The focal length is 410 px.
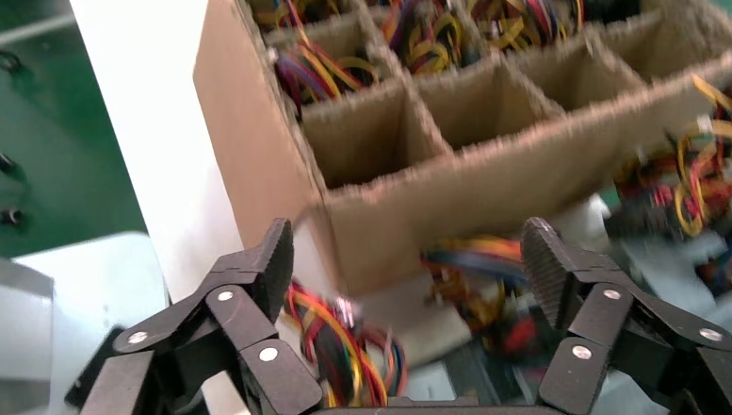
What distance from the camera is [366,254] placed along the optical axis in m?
0.32

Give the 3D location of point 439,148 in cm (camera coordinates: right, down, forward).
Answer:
(5.5, -4.4, 30.6)

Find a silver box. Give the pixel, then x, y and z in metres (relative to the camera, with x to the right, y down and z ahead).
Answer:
(414,307), at (0.044, 0.090, 0.365)

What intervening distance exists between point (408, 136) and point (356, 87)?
0.06 m

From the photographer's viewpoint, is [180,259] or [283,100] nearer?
[283,100]

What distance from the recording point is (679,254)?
0.29 metres

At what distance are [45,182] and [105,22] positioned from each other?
105.2 centimetres

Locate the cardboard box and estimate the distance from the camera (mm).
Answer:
[261, 161], 321 mm

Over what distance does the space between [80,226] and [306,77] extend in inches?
56.80

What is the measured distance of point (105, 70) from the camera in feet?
2.25

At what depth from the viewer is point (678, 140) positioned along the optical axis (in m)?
0.28

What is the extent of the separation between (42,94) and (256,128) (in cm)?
182.6

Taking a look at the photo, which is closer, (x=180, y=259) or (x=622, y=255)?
(x=622, y=255)

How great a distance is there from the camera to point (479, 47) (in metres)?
0.38

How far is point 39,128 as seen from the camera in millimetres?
1590

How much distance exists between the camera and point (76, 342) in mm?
947

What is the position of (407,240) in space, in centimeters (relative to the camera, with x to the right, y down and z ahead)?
(3.3, 2.7, 32.8)

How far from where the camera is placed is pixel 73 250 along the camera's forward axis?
3.409 feet

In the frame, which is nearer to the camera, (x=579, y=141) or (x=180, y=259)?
(x=579, y=141)
